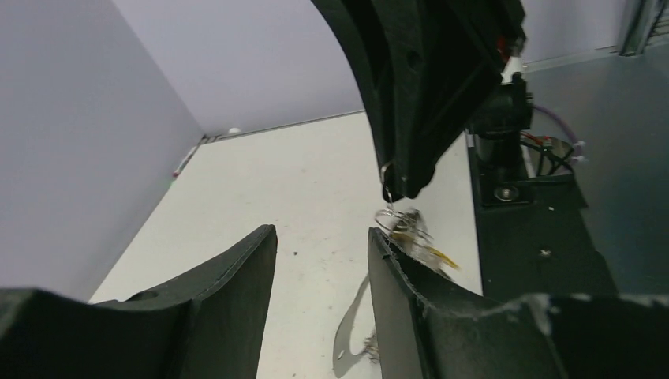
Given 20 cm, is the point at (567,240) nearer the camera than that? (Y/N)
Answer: N
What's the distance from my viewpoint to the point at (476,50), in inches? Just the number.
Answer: 6.1
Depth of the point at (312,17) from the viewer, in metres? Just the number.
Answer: 0.741
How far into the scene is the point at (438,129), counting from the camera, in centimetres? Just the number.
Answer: 17.8
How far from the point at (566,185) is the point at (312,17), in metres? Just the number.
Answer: 0.590
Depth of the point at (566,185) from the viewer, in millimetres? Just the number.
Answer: 472
